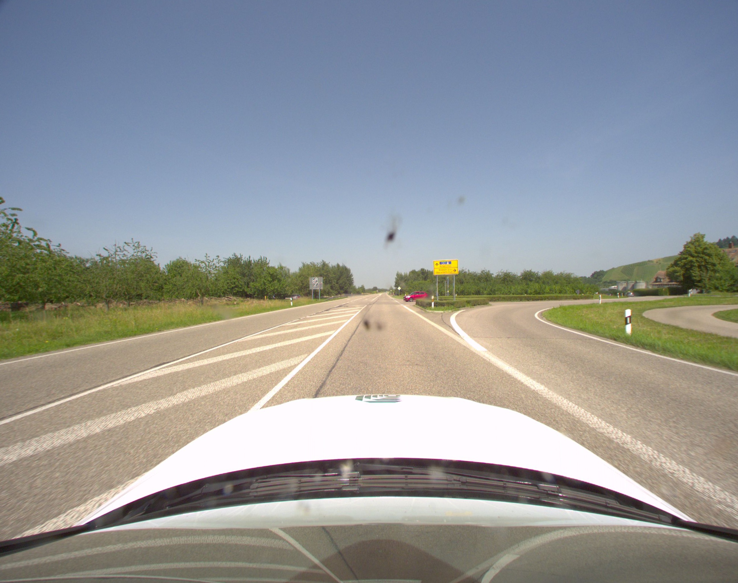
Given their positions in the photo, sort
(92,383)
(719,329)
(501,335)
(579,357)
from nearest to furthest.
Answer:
(92,383)
(579,357)
(501,335)
(719,329)

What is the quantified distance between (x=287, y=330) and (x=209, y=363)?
5.34 meters

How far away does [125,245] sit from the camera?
30490 mm

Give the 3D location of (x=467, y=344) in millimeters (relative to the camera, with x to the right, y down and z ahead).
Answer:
(2696, 1534, 7938)

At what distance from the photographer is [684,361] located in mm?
5719

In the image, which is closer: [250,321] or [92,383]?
[92,383]

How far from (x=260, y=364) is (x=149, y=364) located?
2552 mm

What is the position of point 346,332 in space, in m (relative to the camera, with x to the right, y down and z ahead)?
(-1.06, 1.60, 10.51)

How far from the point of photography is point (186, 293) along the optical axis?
1265 inches

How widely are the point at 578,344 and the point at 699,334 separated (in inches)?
266

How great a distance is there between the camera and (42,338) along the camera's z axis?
9.30 m

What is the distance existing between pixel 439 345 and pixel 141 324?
14578 mm

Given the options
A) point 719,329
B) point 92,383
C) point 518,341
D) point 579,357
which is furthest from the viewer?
point 719,329

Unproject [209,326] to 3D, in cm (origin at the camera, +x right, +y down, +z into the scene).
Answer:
(-789, 173, 1326)

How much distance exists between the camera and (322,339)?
8967 millimetres

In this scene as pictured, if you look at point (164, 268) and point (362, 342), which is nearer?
point (362, 342)

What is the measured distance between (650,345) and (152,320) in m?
20.3

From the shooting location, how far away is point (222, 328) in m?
12.3

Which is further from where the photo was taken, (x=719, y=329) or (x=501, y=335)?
(x=719, y=329)

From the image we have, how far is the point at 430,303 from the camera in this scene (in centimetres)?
2154

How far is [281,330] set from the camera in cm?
1148

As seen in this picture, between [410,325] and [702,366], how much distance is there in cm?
846

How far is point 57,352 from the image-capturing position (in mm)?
7617
